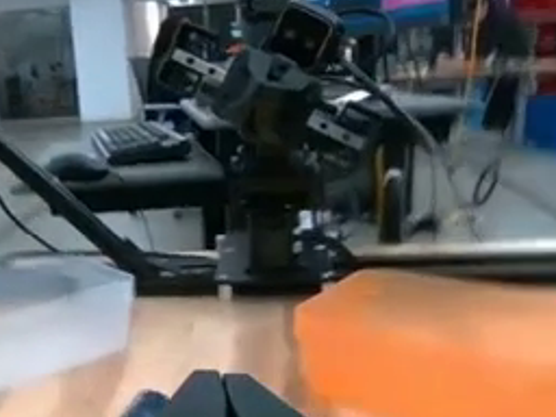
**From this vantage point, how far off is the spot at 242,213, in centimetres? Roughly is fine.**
approximately 80 cm

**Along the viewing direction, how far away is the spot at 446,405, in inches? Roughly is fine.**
approximately 19 in

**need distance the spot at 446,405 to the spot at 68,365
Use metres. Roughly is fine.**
approximately 0.31 m

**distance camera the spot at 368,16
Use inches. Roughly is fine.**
approximately 49 in

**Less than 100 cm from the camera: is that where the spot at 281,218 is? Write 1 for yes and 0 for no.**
1

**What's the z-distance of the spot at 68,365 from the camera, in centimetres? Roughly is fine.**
approximately 58 cm

